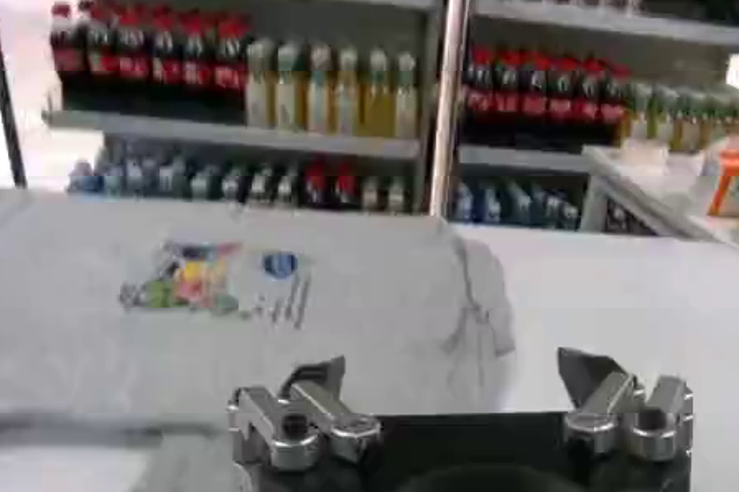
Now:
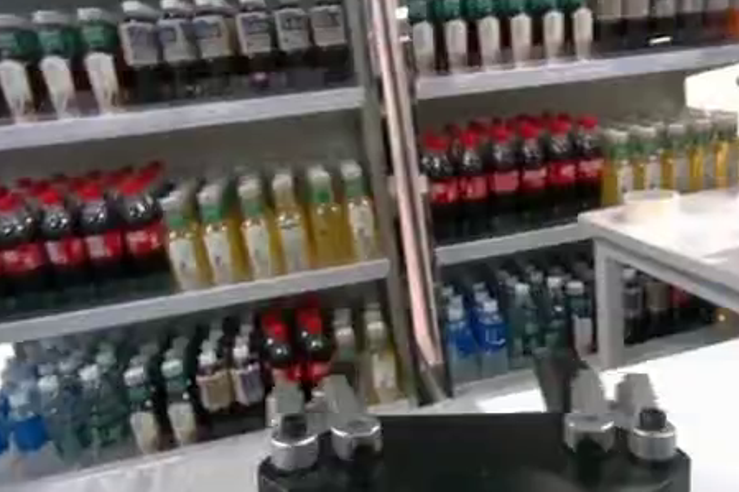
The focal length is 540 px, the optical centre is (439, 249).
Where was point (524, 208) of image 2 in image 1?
[544, 132]
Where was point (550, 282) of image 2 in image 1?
[550, 202]
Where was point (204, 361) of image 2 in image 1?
[255, 188]
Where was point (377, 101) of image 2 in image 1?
[442, 7]
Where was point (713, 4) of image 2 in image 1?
out of view
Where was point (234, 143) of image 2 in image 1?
[314, 14]
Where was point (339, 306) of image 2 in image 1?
[371, 174]
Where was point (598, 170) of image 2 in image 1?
[617, 116]
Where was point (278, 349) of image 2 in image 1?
[314, 196]
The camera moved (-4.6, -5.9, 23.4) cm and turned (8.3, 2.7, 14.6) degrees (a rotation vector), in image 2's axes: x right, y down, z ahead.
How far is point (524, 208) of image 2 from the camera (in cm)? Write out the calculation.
Same point in image 1: (544, 132)
Lens distortion: small
Without the rotation = (544, 132) rotated by (-8.3, -2.7, -14.6) degrees = (494, 193)
Disparity in x = 494 − 524 = -30 px
Pixels from centre = 494 − 439 = 55 px
Depth = (focal length × move right − pixels from centre × move ahead) ÷ disparity = (540 × (-4.6) − 55 × 23.4) ÷ (-30) = (-2484 − 1287) ÷ (-30) = -3771 ÷ (-30) = 125.7 cm
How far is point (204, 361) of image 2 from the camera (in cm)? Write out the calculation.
Same point in image 1: (255, 188)
Lens distortion: small
Without the rotation = (255, 188) rotated by (-8.3, -2.7, -14.6) degrees = (227, 318)
Disparity in y = 318 − 361 = -43 px
Pixels from centre = 318 − 249 = 69 px
Depth = (focal length × move down − pixels from centre × move ahead) ÷ disparity = (540 × (-5.9) − 69 × 23.4) ÷ (-43) = (-3186 − 1614.6) ÷ (-43) = -4800.6 ÷ (-43) = 111.6 cm
